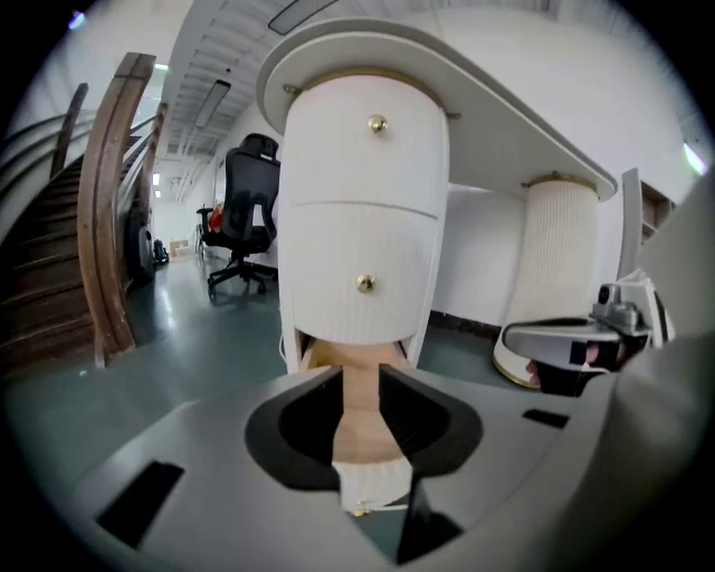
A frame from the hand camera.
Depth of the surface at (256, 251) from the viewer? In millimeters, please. 1194 millimeters
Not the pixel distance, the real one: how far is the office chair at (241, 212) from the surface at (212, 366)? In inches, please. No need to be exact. 41 inches
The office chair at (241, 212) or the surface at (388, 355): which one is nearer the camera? The surface at (388, 355)
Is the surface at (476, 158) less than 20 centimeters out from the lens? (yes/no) No
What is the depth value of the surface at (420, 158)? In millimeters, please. 213 millimeters
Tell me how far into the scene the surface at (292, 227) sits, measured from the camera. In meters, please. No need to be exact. 0.26 meters
